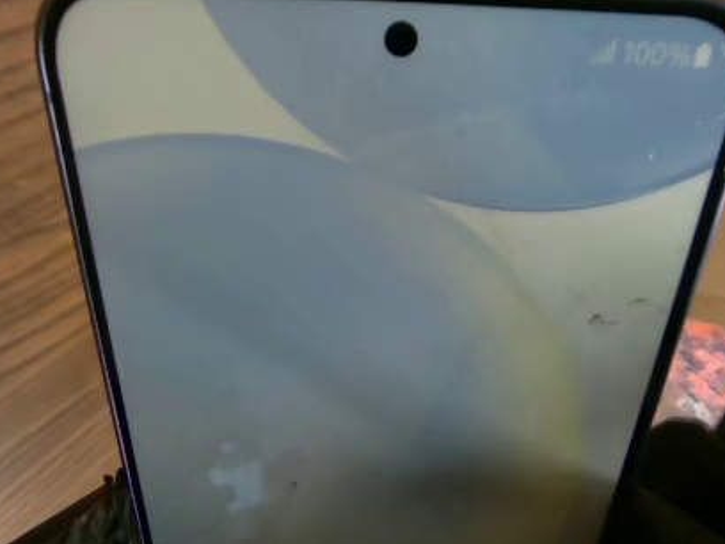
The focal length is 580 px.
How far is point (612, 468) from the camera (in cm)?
8.2
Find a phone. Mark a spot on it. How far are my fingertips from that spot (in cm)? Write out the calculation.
Where the fingertips would meet: pixel (378, 509), depth ≈ 9.5 cm
Phone: pixel (395, 176), depth ≈ 6.5 cm
Ahead = object depth − fingertip depth = 6.5 − 9.5 = -3.0 cm
Right of the fingertips ≈ 0.2 cm
Down from the fingertips ≈ -4.8 cm
Total distance = √(ahead² + right² + down²) = √((-3.0)² + 0.2² + (-4.8)²) = 5.7 cm
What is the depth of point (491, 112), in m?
0.062
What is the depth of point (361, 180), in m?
0.065
